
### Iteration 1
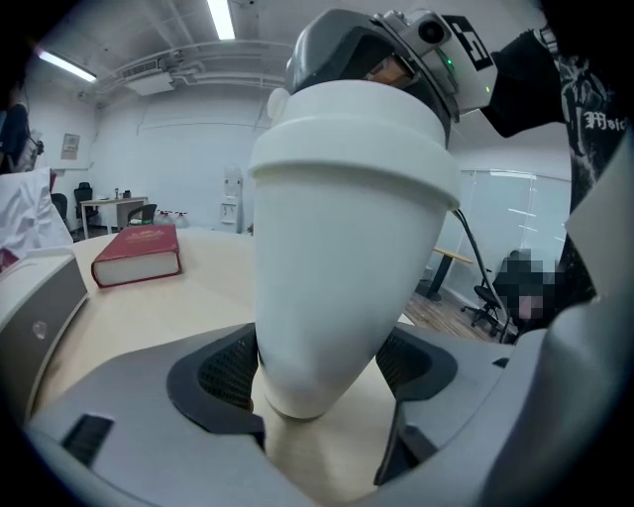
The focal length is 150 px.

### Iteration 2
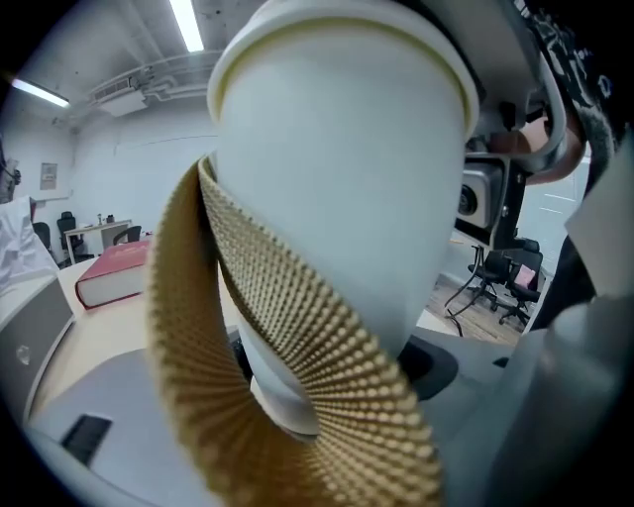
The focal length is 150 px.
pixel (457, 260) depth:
240 cm
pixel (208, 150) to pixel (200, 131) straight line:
42 cm
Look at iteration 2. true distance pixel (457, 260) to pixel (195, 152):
530 cm
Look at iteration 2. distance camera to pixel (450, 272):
255 cm
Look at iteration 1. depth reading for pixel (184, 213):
210 cm
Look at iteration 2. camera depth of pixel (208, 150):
193 cm
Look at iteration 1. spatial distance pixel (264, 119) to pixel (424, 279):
435 cm
